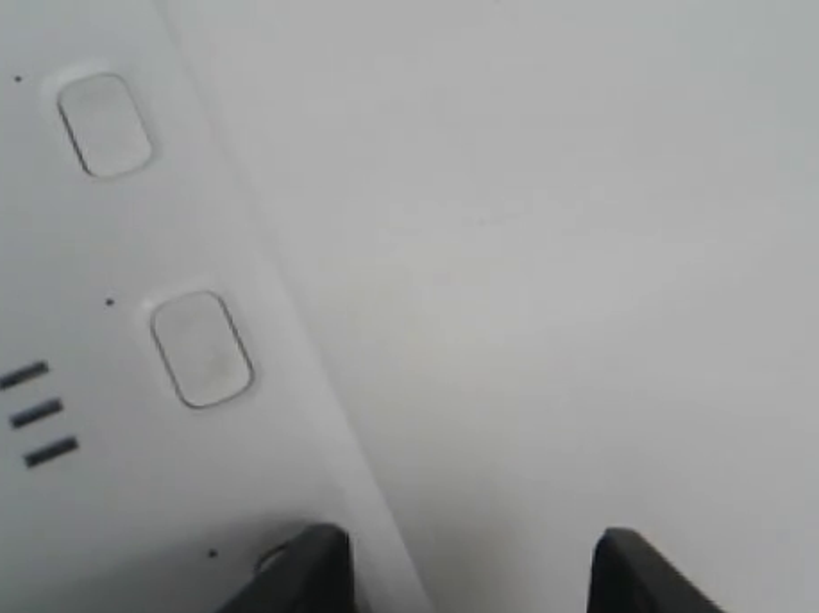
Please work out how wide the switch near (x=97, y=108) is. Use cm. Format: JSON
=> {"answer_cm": 1.1}
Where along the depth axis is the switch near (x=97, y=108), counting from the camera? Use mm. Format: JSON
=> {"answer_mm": 142}
